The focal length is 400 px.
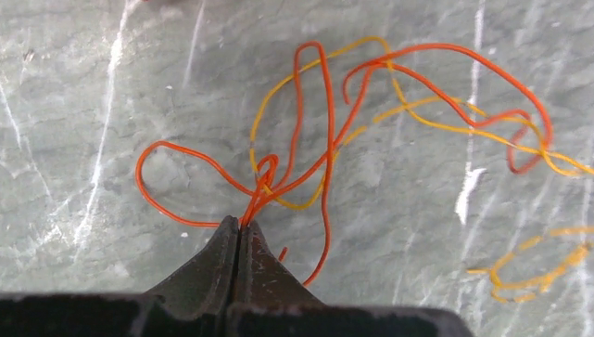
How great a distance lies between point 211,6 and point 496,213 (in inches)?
7.27

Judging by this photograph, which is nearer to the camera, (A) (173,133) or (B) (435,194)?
(A) (173,133)

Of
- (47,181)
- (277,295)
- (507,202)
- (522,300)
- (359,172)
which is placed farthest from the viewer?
(522,300)

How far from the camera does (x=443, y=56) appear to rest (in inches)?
7.88

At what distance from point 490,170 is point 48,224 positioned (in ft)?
0.728

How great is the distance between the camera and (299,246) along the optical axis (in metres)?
0.203

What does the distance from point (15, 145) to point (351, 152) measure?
0.150 metres

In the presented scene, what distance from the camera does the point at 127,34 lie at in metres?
0.159

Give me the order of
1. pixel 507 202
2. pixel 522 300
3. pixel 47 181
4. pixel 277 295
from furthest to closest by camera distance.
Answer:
pixel 522 300 → pixel 507 202 → pixel 47 181 → pixel 277 295

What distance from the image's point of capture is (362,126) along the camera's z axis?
0.197 meters

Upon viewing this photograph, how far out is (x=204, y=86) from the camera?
0.173m

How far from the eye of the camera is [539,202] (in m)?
0.238

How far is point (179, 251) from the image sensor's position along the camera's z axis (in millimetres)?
187

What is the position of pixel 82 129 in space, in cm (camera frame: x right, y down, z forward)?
(-9.2, -1.7, 16.3)

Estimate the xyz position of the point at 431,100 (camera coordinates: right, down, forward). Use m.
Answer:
(0.065, -0.033, 0.204)

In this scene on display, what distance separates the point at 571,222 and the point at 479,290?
67 mm

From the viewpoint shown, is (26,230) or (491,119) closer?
(26,230)

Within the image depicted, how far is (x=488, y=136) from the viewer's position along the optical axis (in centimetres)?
21.8

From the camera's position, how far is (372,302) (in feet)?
0.733

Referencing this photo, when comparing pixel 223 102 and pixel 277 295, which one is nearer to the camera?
pixel 277 295

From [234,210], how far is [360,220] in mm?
66

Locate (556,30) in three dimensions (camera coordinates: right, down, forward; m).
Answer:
(0.130, -0.069, 0.214)
